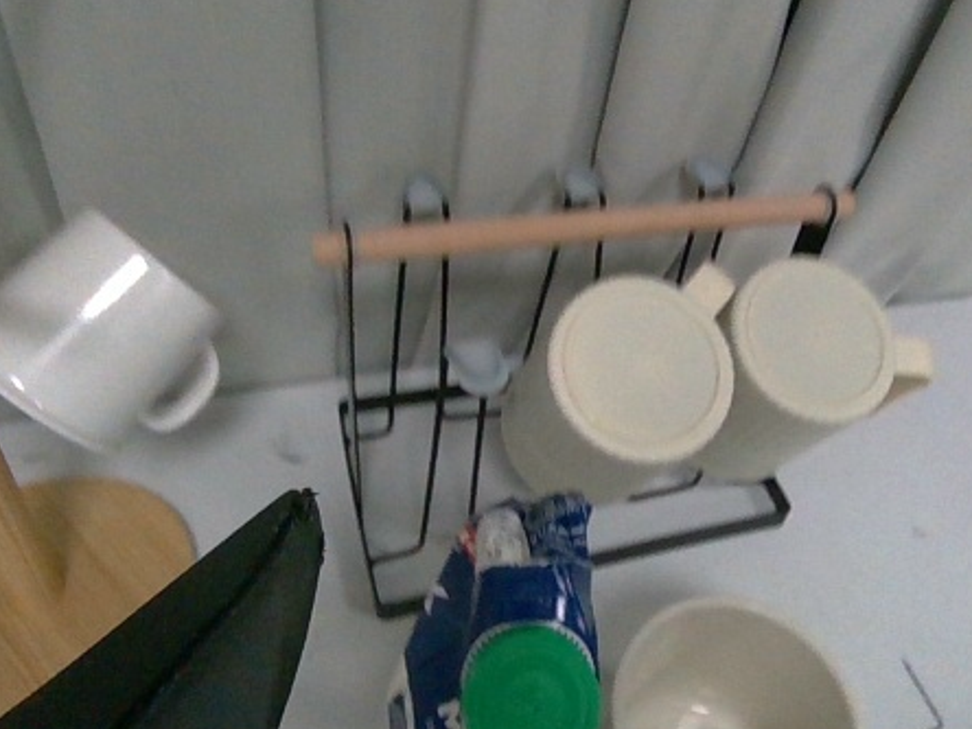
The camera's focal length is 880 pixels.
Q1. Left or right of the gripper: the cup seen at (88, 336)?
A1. left

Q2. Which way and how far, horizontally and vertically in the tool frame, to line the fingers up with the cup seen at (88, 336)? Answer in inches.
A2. 7.1 in left, then 3.5 in down

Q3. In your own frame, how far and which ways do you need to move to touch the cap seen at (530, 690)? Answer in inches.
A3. 0.8 in left, then 3.6 in down, then 1.7 in forward

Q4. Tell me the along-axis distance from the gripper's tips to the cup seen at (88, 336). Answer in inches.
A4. ~7.1 in

